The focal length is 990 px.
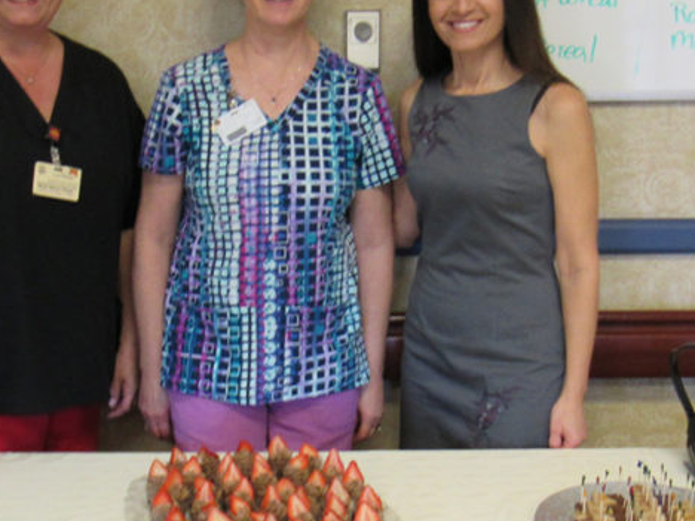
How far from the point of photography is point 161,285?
1.82 metres

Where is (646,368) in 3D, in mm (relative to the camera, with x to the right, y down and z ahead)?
(629, 229, 2194)

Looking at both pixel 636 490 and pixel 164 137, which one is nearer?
pixel 636 490

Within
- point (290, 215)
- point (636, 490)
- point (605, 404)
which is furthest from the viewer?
point (605, 404)

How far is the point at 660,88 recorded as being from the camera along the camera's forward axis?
6.96ft

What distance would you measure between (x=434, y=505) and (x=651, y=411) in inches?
39.7

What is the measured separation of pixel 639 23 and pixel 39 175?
124 centimetres

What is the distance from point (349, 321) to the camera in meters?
1.82

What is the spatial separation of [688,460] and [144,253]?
0.97 metres

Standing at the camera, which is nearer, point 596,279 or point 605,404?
point 596,279

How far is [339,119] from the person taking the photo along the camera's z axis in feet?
5.77

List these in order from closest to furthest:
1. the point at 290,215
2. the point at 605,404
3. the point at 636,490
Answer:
1. the point at 636,490
2. the point at 290,215
3. the point at 605,404

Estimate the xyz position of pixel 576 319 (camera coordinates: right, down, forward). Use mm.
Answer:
(397, 103, 1794)

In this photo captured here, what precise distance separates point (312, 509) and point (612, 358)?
3.52 ft

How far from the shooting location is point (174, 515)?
124 cm

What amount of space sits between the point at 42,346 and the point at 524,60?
3.29 feet

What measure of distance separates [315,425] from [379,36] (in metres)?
0.81

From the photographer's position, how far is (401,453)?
1.60m

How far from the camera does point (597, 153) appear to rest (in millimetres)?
2143

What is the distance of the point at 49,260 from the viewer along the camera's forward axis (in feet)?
5.69

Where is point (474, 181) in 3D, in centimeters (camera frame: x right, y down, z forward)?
(22, -14, 176)

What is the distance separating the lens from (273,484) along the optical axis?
1.32m
